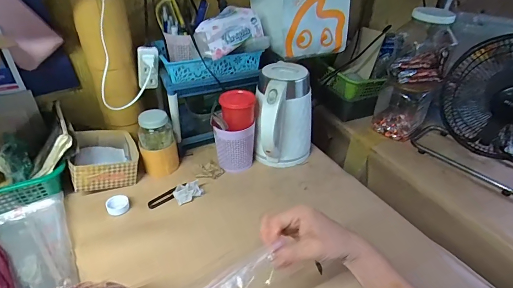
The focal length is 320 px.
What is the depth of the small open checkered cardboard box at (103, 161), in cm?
71.9
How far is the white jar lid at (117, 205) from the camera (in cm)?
64.6
